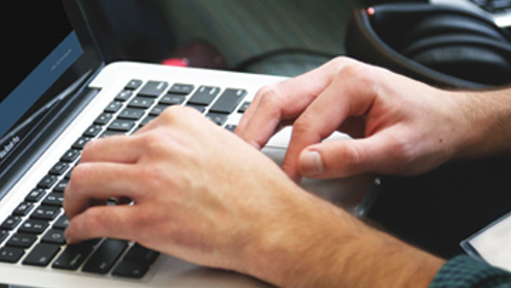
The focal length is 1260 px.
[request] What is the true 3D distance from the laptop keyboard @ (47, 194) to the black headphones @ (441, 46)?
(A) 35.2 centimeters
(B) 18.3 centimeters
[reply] (A) 35.2 centimeters
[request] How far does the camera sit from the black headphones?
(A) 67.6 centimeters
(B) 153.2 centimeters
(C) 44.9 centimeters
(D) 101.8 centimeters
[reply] (D) 101.8 centimeters
